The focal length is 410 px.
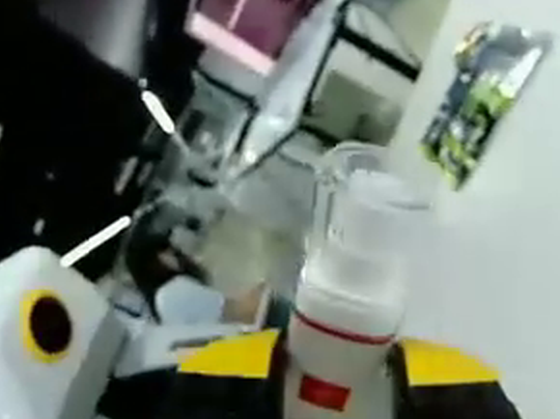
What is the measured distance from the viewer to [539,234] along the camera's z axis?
213 millimetres

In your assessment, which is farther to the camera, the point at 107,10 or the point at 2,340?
the point at 107,10

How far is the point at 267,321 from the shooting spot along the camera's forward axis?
3.986ft

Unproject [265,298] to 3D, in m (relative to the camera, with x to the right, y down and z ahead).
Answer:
(-0.049, 0.282, 1.278)

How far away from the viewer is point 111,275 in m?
4.938

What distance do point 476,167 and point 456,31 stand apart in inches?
9.37

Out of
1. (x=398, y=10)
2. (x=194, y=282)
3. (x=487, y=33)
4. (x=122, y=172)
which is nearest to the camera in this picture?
(x=487, y=33)

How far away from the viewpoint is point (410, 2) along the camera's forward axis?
3.149 metres

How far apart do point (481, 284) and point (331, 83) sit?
182.2 cm

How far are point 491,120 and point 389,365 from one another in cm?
27.6

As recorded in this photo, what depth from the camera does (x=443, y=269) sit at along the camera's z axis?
294mm

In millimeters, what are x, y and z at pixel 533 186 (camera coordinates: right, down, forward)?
(166, -11, 232)

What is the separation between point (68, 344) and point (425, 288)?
0.849 ft

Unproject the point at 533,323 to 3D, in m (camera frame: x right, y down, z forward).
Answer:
(0.136, 0.068, 0.189)

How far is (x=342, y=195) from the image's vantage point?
0.089 meters

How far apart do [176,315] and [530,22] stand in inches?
44.47

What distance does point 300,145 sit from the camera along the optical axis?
1.640 metres

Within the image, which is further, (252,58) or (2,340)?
(252,58)

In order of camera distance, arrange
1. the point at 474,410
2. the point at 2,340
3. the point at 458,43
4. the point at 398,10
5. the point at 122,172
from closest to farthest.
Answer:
the point at 474,410
the point at 2,340
the point at 458,43
the point at 398,10
the point at 122,172

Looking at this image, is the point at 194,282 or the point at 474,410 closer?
the point at 474,410

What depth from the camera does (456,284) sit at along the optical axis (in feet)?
0.890

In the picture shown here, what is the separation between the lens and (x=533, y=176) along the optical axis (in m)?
0.235

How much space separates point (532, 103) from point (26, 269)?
1.083 ft
